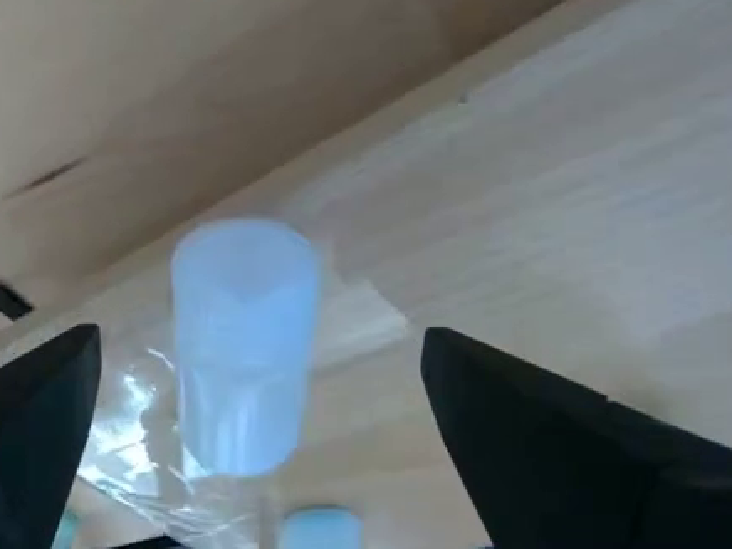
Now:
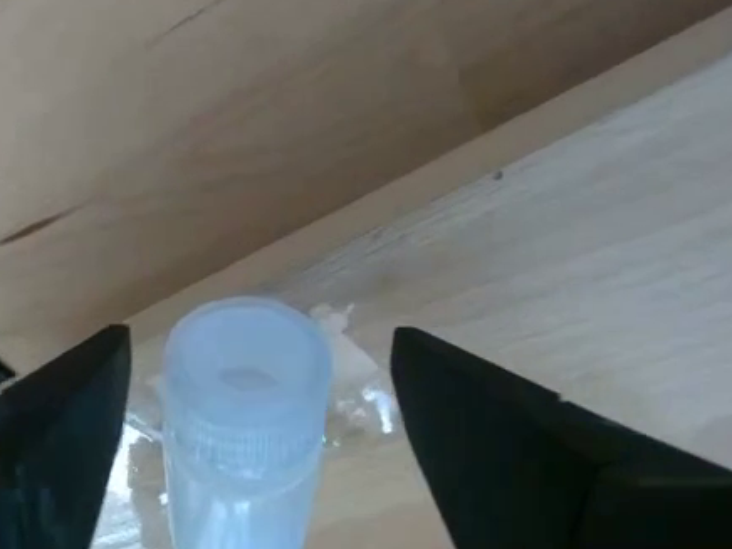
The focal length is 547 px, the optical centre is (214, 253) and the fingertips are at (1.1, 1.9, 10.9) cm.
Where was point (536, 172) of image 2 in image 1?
[501, 93]
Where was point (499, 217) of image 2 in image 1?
[467, 138]
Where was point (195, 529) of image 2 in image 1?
[202, 420]
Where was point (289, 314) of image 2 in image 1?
[281, 231]
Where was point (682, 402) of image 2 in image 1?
[642, 312]
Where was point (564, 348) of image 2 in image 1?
[526, 261]
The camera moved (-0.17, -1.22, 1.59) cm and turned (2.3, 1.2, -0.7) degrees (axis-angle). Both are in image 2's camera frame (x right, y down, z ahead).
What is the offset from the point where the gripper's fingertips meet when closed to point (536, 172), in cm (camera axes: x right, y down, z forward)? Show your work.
Match in image 1: (501, 93)
Lens distortion: small
Without the rotation = (501, 93) rotated by (-2.3, -1.2, 0.7) degrees = (485, 121)
Shift in x = 485 - 536 = -51 px
Pixels from centre = 485 - 214 = 271 px
Depth = (focal length * move right - pixels from centre * move ahead) / shift = (547 * (-0.17) - 271 * 1.59) / (-51) = (-92.99 - 430.89) / (-51) = -523.88 / (-51) = 10.3 cm
Right of the camera = (x - centre x) * depth / focal length = (536 - 214) * 10.3 / 547 = 6.1 cm
Down from the camera = (y - centre y) * depth / focal length = (172 - 253) * 10.3 / 547 = -1.5 cm
From the fingertips = (right, down, depth) - fingertips = (6.1, -1.5, 10.3) - (1.1, 1.9, 10.9) = (5.0, -3.4, -0.6) cm
If I closed now, would that point be between the fingertips? no
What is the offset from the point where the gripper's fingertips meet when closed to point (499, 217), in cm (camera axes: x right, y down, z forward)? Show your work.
Match in image 1: (467, 138)
Lens distortion: small
Without the rotation = (467, 138) rotated by (-2.3, -1.2, 0.7) degrees = (453, 165)
Shift in y = 165 - 217 = -52 px
Pixels from centre = 165 - 253 = -88 px
Depth = (focal length * move down - pixels from centre * move ahead) / shift = (547 * (-1.22) - (-88) * 1.59) / (-52) = (-667.34 - (-139.92)) / (-52) = -527.42 / (-52) = 10.1 cm
Right of the camera = (x - centre x) * depth / focal length = (499 - 214) * 10.1 / 547 = 5.3 cm
Down from the camera = (y - centre y) * depth / focal length = (217 - 253) * 10.1 / 547 = -0.7 cm
From the fingertips = (right, down, depth) - fingertips = (5.3, -0.7, 10.1) - (1.1, 1.9, 10.9) = (4.2, -2.6, -0.8) cm
If I closed now, would that point be between the fingertips? no
